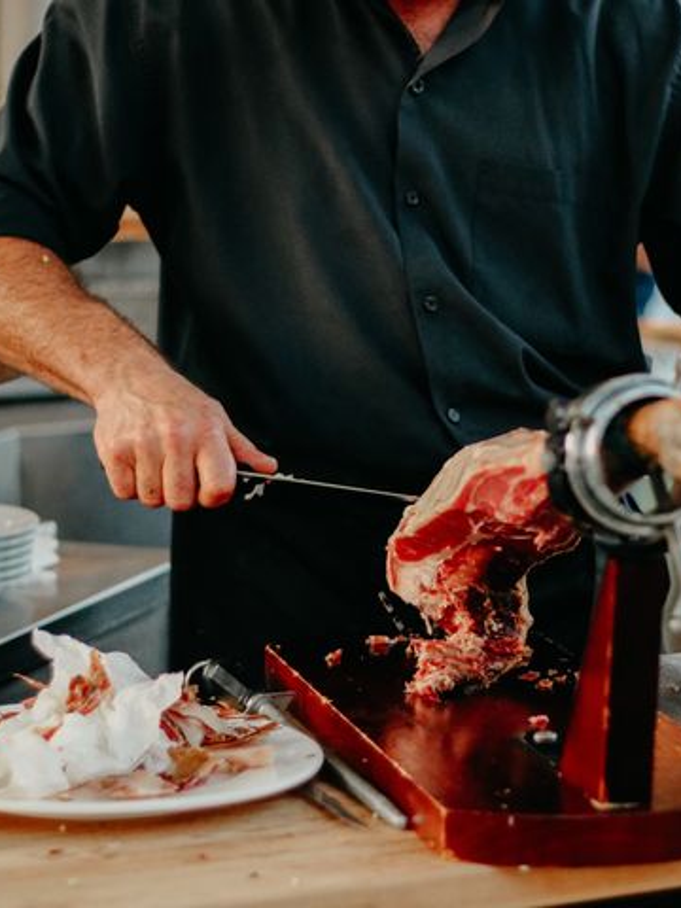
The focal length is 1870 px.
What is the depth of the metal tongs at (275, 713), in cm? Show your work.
Endpoints: (196, 663), (408, 819)
True span ≈ 26.6 cm
Apparent span = sqrt((408 - 196)^2 + (819 - 663)^2) = 263 px
Depth = focal length * true span / apparent span = 1870 * 26.6 / 263 = 189.1 cm
